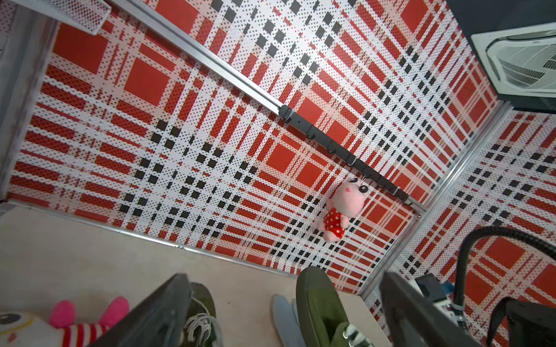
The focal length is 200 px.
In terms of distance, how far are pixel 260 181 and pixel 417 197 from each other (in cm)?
66.3

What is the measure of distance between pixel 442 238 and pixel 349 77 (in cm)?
68.8

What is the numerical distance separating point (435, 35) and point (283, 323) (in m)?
0.878

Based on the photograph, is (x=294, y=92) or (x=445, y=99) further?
(x=445, y=99)

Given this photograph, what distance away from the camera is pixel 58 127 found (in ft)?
1.394

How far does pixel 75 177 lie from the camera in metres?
0.471

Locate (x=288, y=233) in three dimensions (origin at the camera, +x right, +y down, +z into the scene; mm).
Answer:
(40, 201, 730)

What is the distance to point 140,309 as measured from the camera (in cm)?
7.4

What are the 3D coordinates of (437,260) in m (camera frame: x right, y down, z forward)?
(0.608, 0.309, 0.759)

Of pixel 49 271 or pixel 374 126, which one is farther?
pixel 374 126

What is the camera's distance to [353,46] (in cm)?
52.4

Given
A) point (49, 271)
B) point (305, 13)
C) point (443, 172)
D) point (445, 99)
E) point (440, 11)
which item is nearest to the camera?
point (49, 271)

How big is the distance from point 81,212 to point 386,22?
2.939 ft

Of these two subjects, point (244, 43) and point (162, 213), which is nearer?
point (244, 43)

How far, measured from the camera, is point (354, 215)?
60.7 cm

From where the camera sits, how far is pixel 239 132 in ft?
1.756

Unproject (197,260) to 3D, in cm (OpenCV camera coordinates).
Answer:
(-21.9, 22.3, 56.8)

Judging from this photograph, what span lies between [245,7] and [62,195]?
572mm

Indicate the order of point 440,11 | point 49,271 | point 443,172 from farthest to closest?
point 443,172, point 440,11, point 49,271

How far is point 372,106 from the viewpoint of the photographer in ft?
1.997

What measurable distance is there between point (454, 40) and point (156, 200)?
97.8 cm

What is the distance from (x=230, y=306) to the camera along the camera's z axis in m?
0.504

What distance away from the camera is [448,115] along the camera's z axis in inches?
27.78
